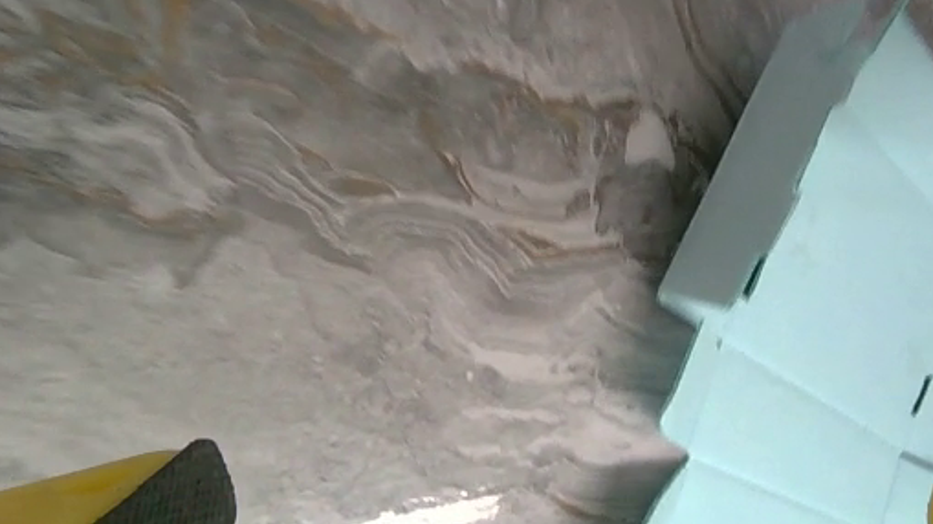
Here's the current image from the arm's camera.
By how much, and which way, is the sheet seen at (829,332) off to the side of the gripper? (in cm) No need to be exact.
Right by 10 cm.
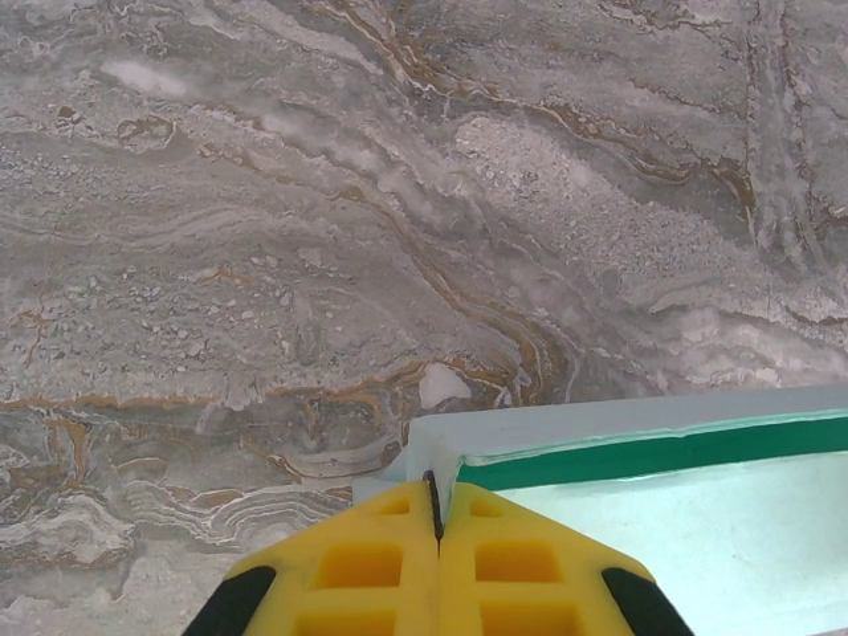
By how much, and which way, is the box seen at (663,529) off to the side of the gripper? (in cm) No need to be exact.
Right by 6 cm.
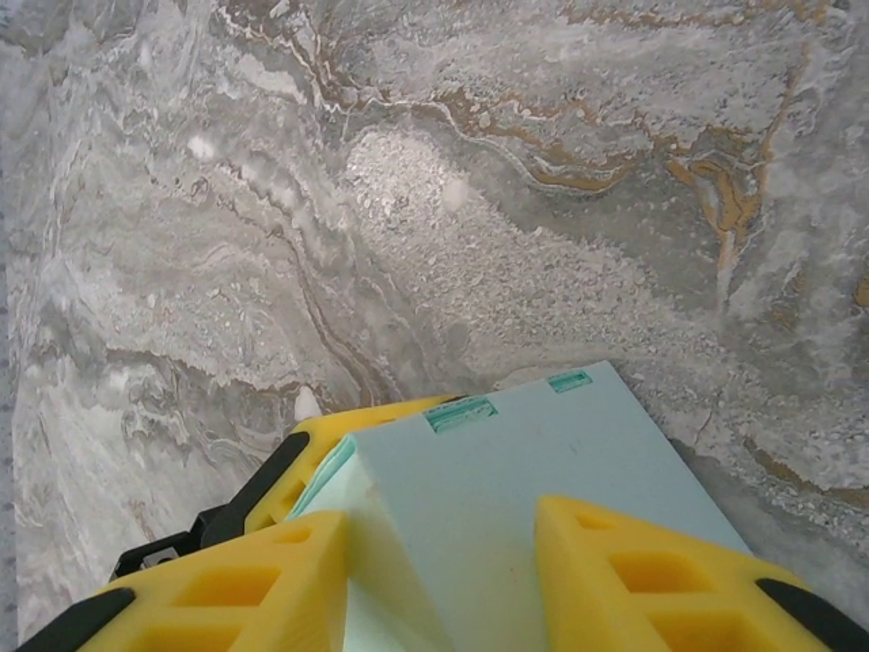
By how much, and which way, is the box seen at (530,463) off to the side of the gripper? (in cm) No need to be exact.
Right by 2 cm.
